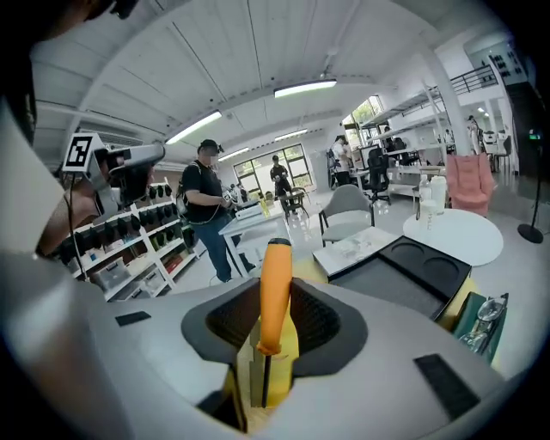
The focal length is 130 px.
Q: How far back from the lens is the spot at pixel <370, 167>?
[A] 15 feet
[B] 7 feet
[C] 32 feet
[D] 68 feet
A: B
Q: The spot at pixel <299, 137> is how far from the camera?
[A] 8 feet
[B] 15 feet
A: B
Q: Determine whether the spot at pixel <264, 216> or the spot at pixel <314, 234> is closer to the camera.
[A] the spot at pixel <314, 234>
[B] the spot at pixel <264, 216>
A: B
Q: Which one is less deep in the scene, the spot at pixel <293, 176> or the spot at pixel <376, 186>?
[A] the spot at pixel <293, 176>
[B] the spot at pixel <376, 186>
A: B
Q: the spot at pixel <181, 124> further than 2.8 feet from cam
[A] Yes
[B] No
A: A
